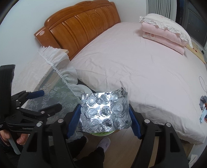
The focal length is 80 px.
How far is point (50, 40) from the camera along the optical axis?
554 mm

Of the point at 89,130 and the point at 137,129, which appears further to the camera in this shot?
the point at 89,130

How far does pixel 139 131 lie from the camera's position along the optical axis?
6.4cm

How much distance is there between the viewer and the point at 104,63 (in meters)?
0.68

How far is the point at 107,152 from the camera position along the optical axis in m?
0.72

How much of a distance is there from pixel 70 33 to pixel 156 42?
103.2 cm

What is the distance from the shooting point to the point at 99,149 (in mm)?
649

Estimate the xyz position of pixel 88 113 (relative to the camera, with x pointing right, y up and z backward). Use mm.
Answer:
(-22, -43, -114)

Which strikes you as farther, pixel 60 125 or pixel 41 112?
pixel 41 112

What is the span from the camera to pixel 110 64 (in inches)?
26.22

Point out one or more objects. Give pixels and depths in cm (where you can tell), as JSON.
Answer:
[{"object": "headboard", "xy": [80, 26], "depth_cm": 69.9}, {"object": "foil blister pack", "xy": [103, 112]}]

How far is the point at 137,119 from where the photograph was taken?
0.08m

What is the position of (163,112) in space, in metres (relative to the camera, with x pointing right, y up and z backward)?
(0.400, -0.182, -0.397)

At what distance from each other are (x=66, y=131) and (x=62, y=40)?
32.85 inches

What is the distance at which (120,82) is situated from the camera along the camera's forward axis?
0.56m

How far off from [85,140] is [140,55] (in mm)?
1099

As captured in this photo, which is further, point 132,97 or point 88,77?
point 88,77

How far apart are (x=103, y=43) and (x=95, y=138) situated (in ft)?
3.84
